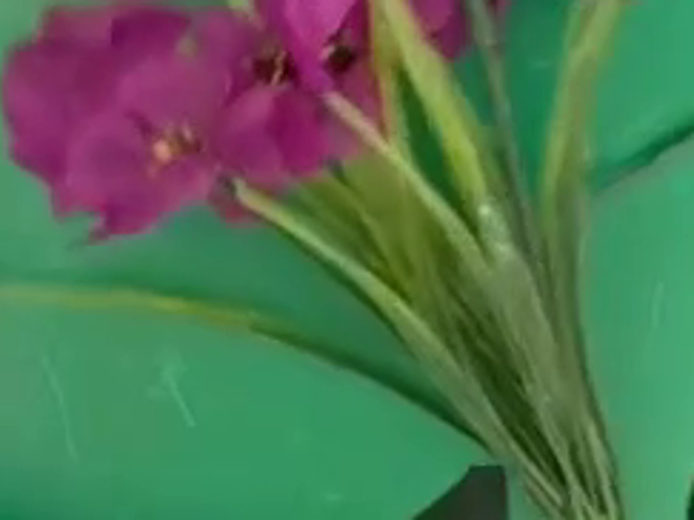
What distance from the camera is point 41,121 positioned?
0.654ft

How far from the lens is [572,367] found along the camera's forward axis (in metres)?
0.220

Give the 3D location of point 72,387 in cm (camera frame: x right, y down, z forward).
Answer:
(-6.1, 2.9, 21.7)

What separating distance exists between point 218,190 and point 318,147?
24mm

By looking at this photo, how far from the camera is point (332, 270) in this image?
0.693 feet

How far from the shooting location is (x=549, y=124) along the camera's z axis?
0.207 m

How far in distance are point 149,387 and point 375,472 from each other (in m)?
0.057

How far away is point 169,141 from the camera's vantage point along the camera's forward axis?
19.9cm

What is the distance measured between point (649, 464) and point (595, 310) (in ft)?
0.158

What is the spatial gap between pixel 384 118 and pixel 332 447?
0.080m

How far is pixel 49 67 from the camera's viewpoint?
0.646 feet

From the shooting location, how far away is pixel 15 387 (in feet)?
0.709

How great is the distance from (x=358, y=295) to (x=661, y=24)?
0.091m

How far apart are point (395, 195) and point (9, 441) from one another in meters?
0.104

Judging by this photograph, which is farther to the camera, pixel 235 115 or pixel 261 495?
pixel 261 495

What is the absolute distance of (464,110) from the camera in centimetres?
20.4

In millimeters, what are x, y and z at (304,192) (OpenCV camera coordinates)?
(-8, -14, 204)

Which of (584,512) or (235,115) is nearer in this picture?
(235,115)

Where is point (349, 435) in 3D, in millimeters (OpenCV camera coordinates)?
(1, 43, 224)

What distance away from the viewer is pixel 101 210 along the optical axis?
0.204m
